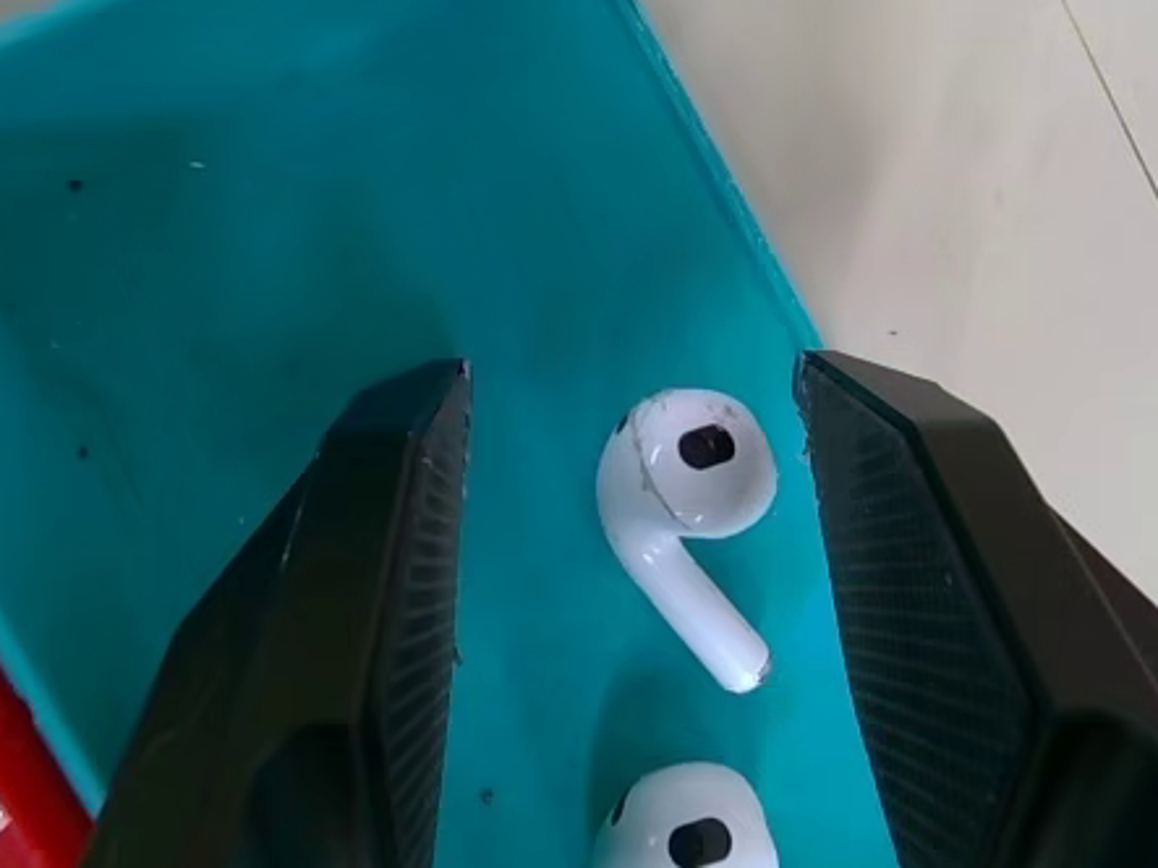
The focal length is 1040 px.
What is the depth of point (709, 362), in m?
0.118
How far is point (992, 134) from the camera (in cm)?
13.3
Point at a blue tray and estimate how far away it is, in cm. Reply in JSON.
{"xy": [95, 254], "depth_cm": 10.3}
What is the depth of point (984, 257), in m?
0.131
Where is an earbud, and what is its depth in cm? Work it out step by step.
Pixel: (688, 469)
Edges: (681, 637), (689, 392)
Size in pixels = √((689 − 681)² + (637 − 392)²) = 245 px
Actual size ≈ 2.5 cm
Depth = focal length × actual size / size in pixels = 1040 × 2.5 / 245 = 10.6 cm
